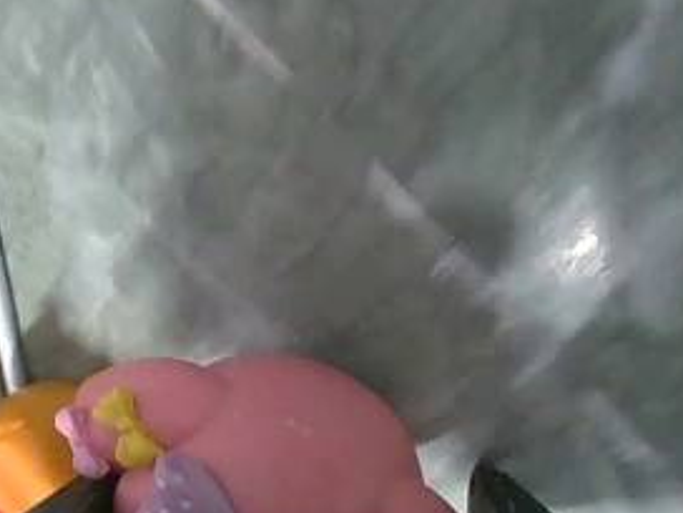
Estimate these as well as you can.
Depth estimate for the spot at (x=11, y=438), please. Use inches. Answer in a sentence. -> It's 6.2 in away.
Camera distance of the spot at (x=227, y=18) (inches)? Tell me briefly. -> 4.7 in or so.
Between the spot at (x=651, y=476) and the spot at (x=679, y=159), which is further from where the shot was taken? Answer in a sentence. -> I think the spot at (x=651, y=476).
